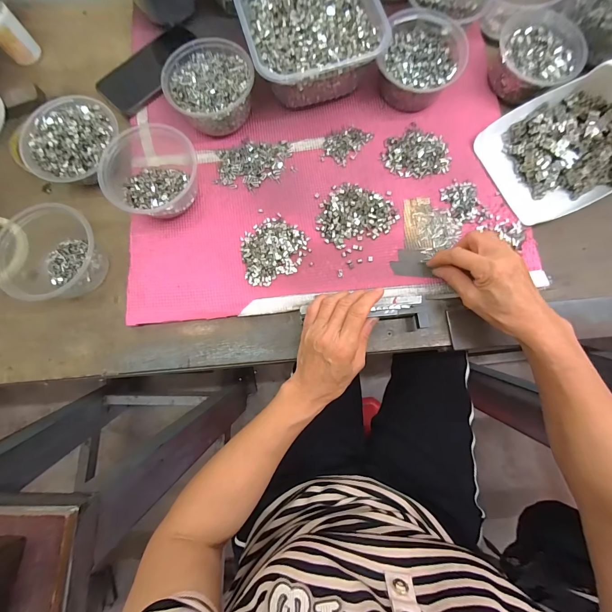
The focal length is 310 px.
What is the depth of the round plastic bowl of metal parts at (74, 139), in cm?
41.0
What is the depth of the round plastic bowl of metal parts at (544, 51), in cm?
42.4
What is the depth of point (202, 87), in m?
0.388
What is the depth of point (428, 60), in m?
0.385
